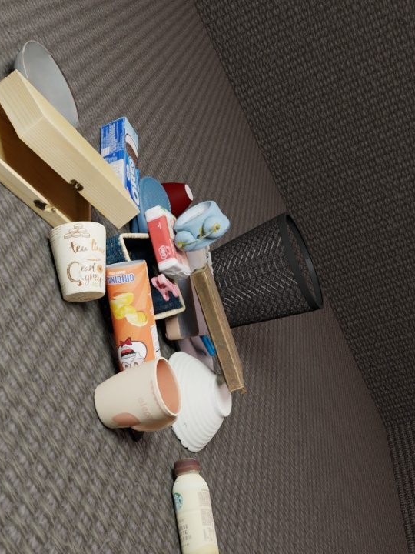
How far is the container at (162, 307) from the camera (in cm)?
116.4
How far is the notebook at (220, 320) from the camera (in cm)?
121.4
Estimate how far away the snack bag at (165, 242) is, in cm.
119.8
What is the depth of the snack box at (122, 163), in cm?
130.4
